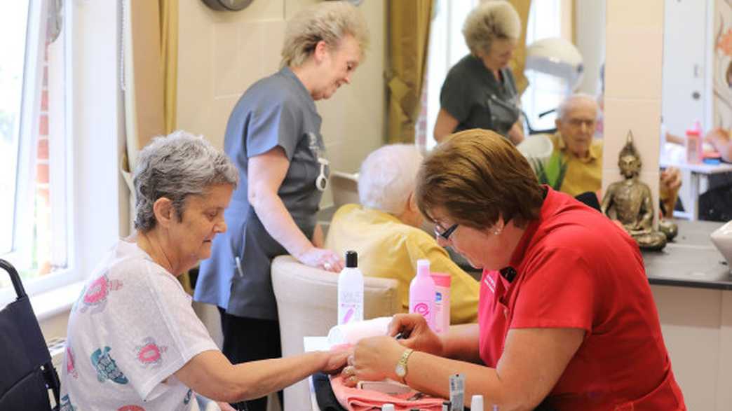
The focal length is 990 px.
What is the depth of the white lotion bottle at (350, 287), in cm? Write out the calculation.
Opposite edges: (350, 250), (350, 322)
Physical span ≈ 17.8 cm
Span in the image = 322 − 250 = 72 px
Depth = focal length × physical span / span in the image = 990 × 17.8 / 72 = 244.8 cm
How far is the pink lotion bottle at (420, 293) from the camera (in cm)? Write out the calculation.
Opposite edges: (426, 259), (423, 317)
Physical span ≈ 13.9 cm
Span in the image = √((426 − 423)² + (317 − 259)²) = 58 px
Depth = focal length × physical span / span in the image = 990 × 13.9 / 58 = 237.3 cm
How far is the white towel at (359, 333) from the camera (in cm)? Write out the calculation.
Opposite edges: (327, 338), (390, 324)
Physical span ≈ 14.0 cm
Span in the image = √((390 − 327)² + (338 − 324)²) = 65 px
Depth = focal length × physical span / span in the image = 990 × 14.0 / 65 = 213.2 cm
